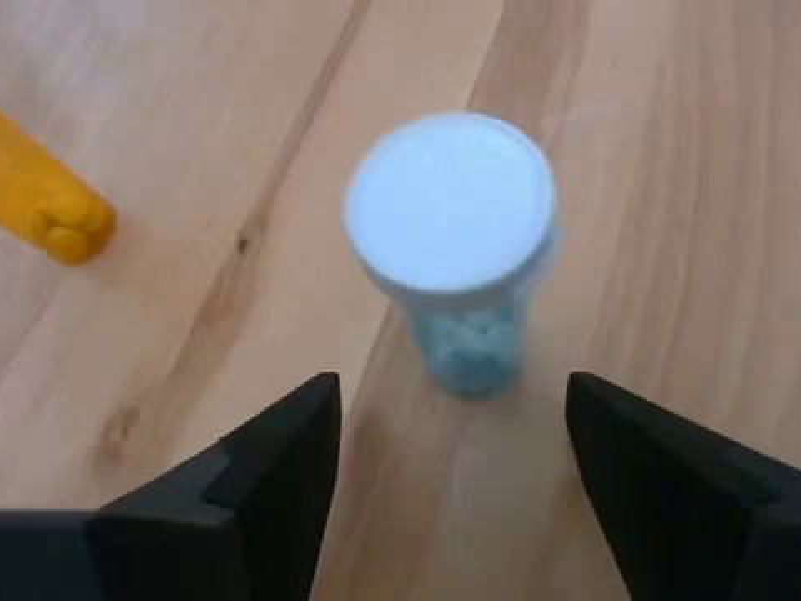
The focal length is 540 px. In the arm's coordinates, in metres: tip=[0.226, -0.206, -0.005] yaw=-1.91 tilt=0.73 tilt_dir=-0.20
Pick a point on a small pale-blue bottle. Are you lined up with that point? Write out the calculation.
Small pale-blue bottle: pixel (454, 251)
Going straight down, the gripper lands at: (448, 401)
Gap right in the picture ≈ 0.004 m
Gap up in the picture ≈ 0.008 m
Picture right, in the arm's axes = (cos(yaw), sin(yaw)) = (cos(-1.91), sin(-1.91)) = (-0.333, -0.943)
Picture up, in the arm's axes = (-sin(yaw), cos(yaw)) = (0.943, -0.333)
Move = gap right · picture right + gap up · picture up = 0.004 · (-0.333, -0.943) + 0.008 · (0.943, -0.333) = (0.006, -0.006) m
Goal = tip + move = (0.226, -0.206) + (0.006, -0.006) = (0.232, -0.212) m
Length of the move = √(0.006² + (-0.006)²) = 0.008 m
Lined up (within 0.02 m)? 0.008 < 0.02, so yes
